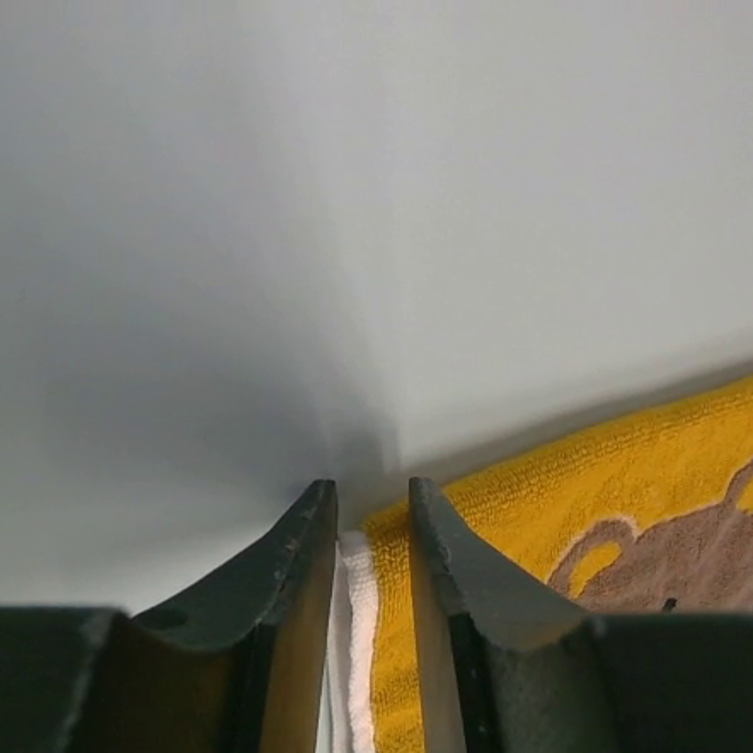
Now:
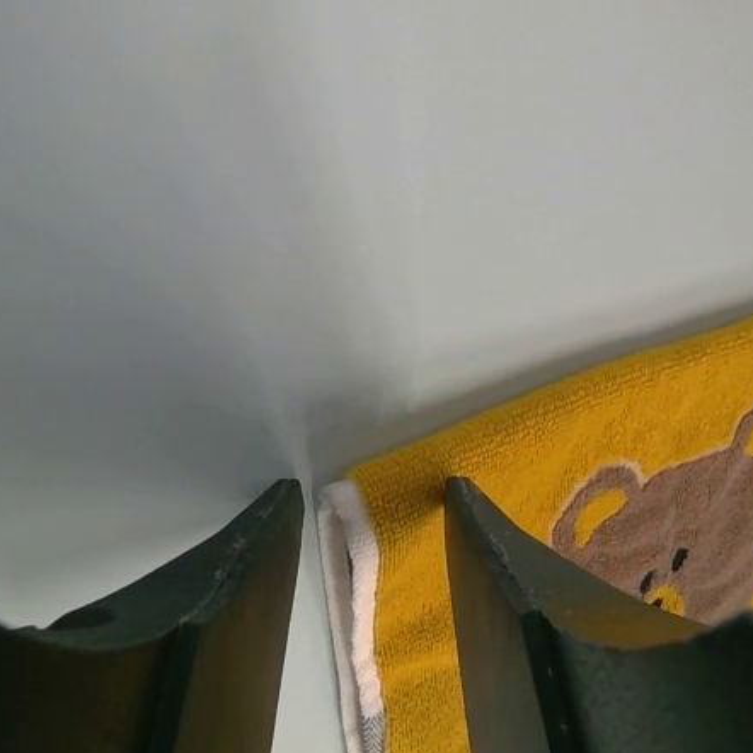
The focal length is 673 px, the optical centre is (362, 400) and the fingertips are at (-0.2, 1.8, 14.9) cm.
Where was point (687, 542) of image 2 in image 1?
[676, 592]
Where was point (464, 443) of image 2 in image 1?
[469, 499]
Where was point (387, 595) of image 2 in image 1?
[385, 643]
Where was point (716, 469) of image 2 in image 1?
[707, 523]
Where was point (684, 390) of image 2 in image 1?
[680, 449]
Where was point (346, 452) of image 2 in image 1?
[360, 500]
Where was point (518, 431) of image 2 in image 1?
[522, 489]
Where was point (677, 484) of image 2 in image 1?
[669, 537]
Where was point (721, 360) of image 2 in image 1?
[717, 420]
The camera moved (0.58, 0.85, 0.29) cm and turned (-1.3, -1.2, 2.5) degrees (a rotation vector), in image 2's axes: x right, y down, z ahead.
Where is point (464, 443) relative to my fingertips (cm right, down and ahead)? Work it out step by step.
In image 1: (469, 499)
Lens distortion: small
Corrected for the turn = (469, 499) rotated by (1.3, 1.2, -2.5) degrees = (487, 479)
Parallax in y = 479 - 443 = 36 px
Pixels from centre = 479 - 400 = 79 px
Depth = (focal length × move down - pixels from centre × move ahead) / parallax = (673 × 0.85 - 79 × 0.29) / 36 = (572.05 - 22.91) / 36 = 549.14 / 36 = 15.3 cm
Right of the camera = (x - centre x) × depth / focal length = (464 - 362) × 15.3 / 673 = 2.3 cm
Down from the camera = (y - centre y) × depth / focal length = (443 - 400) × 15.3 / 673 = 1.0 cm
Offset = (right, down, depth) - fingertips = (2.3, 1.0, 15.3) - (-0.2, 1.8, 14.9) = (2.5, -0.8, 0.4) cm
If I closed now, would that point be between the fingertips? maybe
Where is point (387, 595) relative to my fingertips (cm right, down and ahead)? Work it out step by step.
In image 1: (385, 643)
Lens distortion: small
Corrected for the turn = (385, 643) rotated by (1.3, 1.2, -2.5) degrees = (409, 625)
Parallax in y = 625 - 595 = 30 px
Pixels from centre = 625 - 400 = 225 px
Depth = (focal length × move down - pixels from centre × move ahead) / parallax = (673 × 0.85 - 225 × 0.29) / 30 = (572.05 - 65.25) / 30 = 506.8 / 30 = 16.9 cm
Right of the camera = (x - centre x) × depth / focal length = (387 - 362) × 16.9 / 673 = 0.6 cm
Down from the camera = (y - centre y) × depth / focal length = (595 - 400) × 16.9 / 673 = 4.9 cm
Offset = (right, down, depth) - fingertips = (0.6, 4.9, 16.9) - (-0.2, 1.8, 14.9) = (0.8, 3.1, 2.0) cm
If I closed now, would that point be between the fingertips? no
